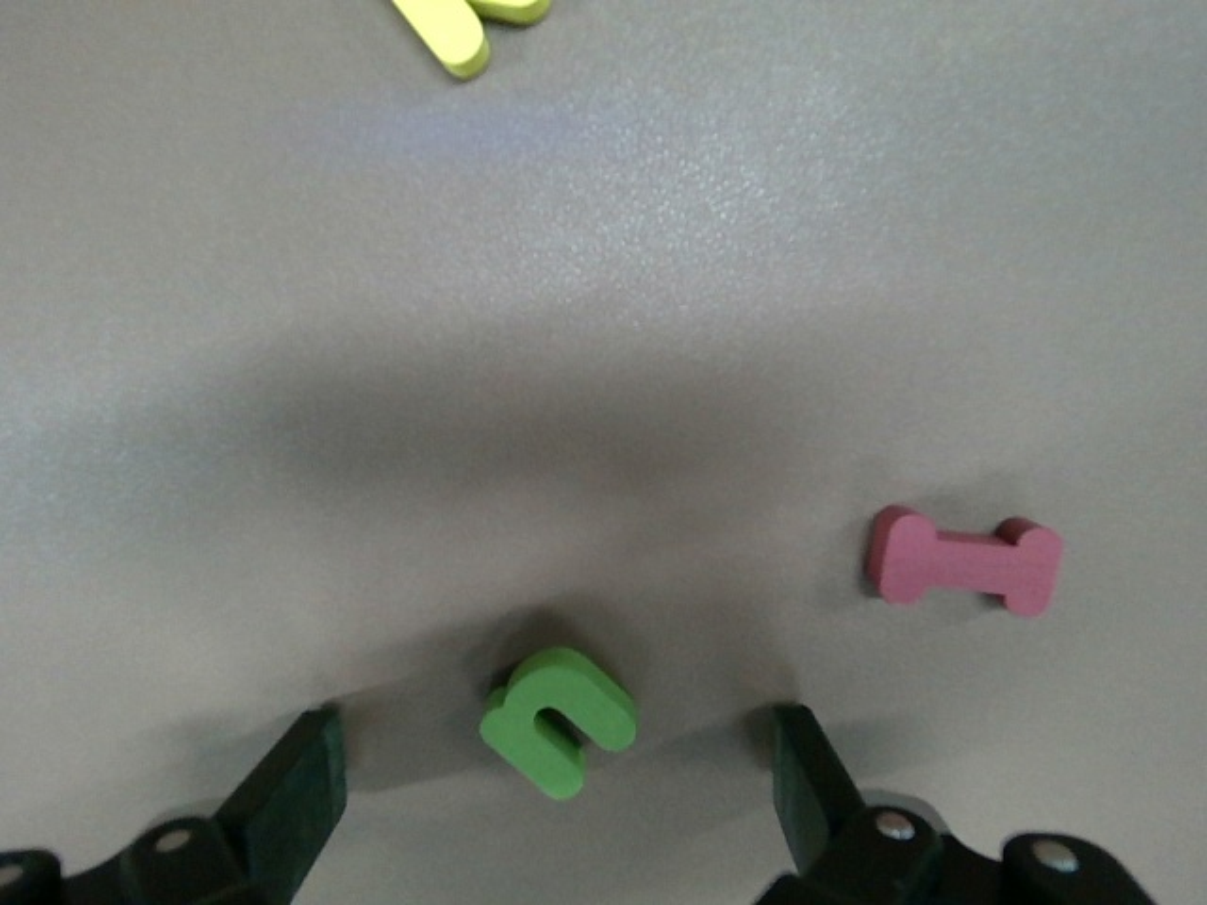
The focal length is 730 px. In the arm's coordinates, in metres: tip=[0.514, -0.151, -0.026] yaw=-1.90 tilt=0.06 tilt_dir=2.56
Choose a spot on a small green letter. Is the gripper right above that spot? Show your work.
Small green letter: pixel (559, 679)
Going straight down, the gripper lands at: (559, 721)
Offset right in the picture: about 0.002 m
Offset up in the picture: about 0.024 m
Picture right, in the arm's axes = (cos(yaw), sin(yaw)) = (cos(-1.90), sin(-1.90)) = (-0.323, -0.946)
Picture up, in the arm's axes = (-sin(yaw), cos(yaw)) = (0.946, -0.323)
Move = offset right * picture right + offset up * picture up = 0.002 * (-0.323, -0.946) + 0.024 * (0.946, -0.323) = (0.022, -0.010) m
Target = tip + move = (0.514, -0.151) + (0.022, -0.010) = (0.536, -0.161) m
Distance to move = sqrt(0.022^2 + (-0.010)^2) = 0.024 m
Lined up (within 0.02 m)? 0.024 >= 0.02, so no
